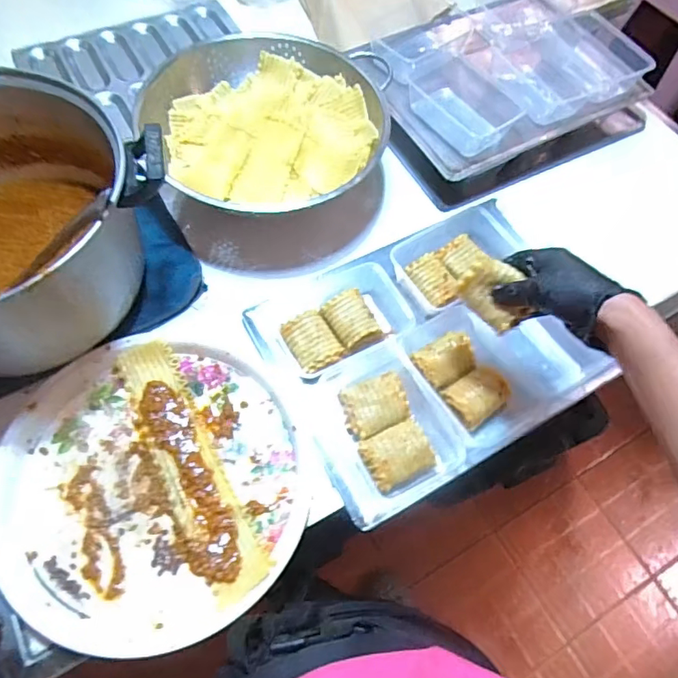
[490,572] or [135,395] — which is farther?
[490,572]

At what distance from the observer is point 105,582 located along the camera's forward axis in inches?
21.66

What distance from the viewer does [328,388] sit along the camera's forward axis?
67.2 cm

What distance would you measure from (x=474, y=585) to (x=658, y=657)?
49.4 centimetres

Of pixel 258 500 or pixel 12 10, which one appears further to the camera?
pixel 12 10

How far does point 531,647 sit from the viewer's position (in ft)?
4.10

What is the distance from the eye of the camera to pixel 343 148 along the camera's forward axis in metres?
0.78

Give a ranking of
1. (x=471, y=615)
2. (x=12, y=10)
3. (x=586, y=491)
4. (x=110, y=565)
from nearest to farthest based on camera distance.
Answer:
(x=110, y=565), (x=12, y=10), (x=471, y=615), (x=586, y=491)

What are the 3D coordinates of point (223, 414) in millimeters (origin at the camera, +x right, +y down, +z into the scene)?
(-145, 94, 644)

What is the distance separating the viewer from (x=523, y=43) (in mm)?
909

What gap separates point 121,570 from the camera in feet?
1.83

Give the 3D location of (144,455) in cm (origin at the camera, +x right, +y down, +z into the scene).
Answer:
(-23.2, 13.8, 61.1)

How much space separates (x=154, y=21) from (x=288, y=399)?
2.847 feet

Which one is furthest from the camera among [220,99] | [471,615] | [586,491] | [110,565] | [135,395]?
[586,491]

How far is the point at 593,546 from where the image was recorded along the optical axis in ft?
4.71

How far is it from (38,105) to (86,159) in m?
0.08

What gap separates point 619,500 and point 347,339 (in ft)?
3.96

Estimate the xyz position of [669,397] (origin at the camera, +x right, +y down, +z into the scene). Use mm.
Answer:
(261, 46, 406)

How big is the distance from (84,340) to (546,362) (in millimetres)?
605

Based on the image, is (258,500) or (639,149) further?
(639,149)

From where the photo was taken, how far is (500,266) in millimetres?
535

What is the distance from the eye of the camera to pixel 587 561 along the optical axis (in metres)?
1.42

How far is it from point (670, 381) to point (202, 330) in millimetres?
528
